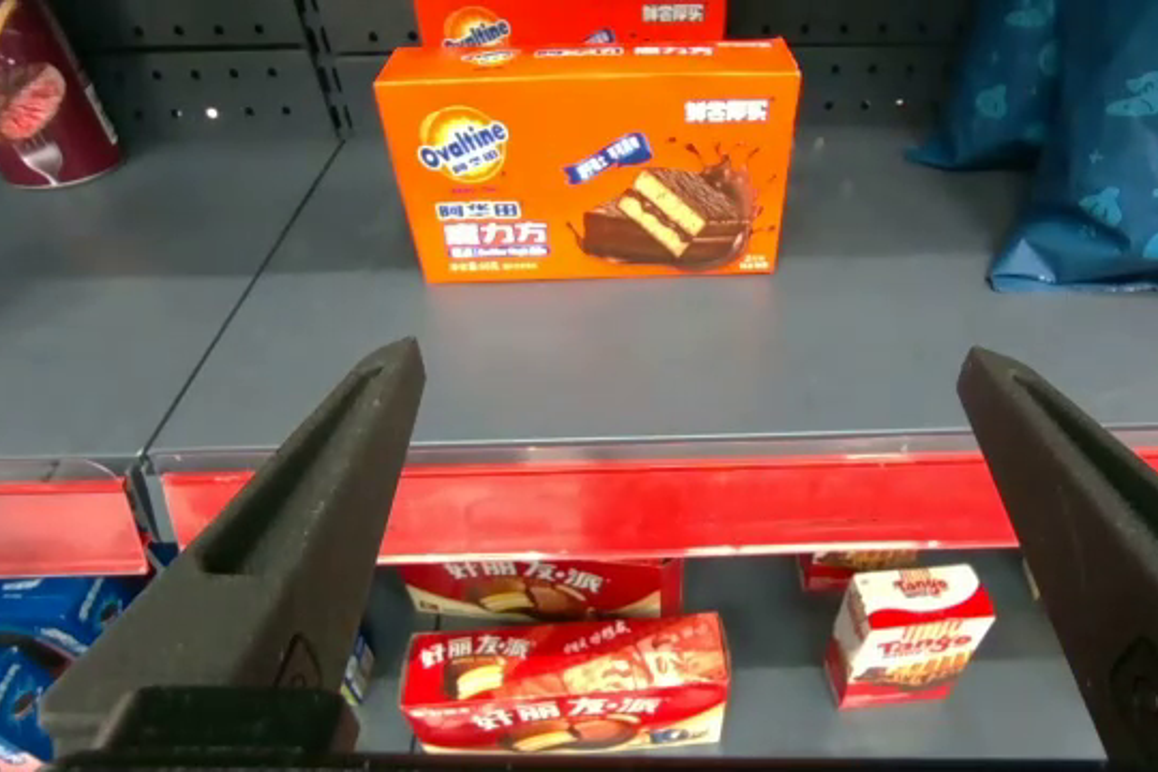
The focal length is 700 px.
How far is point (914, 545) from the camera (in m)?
0.275
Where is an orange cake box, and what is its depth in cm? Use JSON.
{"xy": [590, 157], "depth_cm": 30.0}
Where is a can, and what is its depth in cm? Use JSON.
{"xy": [37, 121], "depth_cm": 40.6}
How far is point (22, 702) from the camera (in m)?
0.505
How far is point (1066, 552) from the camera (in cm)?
9.3
